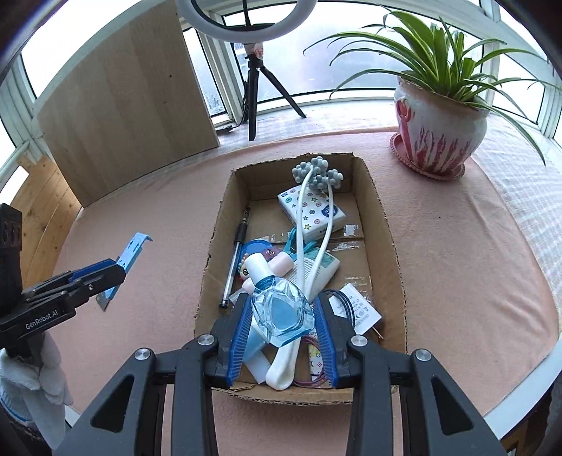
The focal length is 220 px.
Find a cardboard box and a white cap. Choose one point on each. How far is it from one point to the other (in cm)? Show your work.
Cardboard box: pixel (364, 247), depth ≈ 24.4 cm
White cap: pixel (256, 265), depth ≈ 13.2 cm
Gap across the image ≈ 11.2 cm
Depth gap = 24.4 − 13.2 = 11.2 cm
Straight-line distance = √(gap across the image² + depth gap²) = √(11.2² + 11.2²) = 15.8 cm
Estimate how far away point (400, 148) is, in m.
0.337
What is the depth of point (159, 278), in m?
0.282
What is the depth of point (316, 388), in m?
0.165
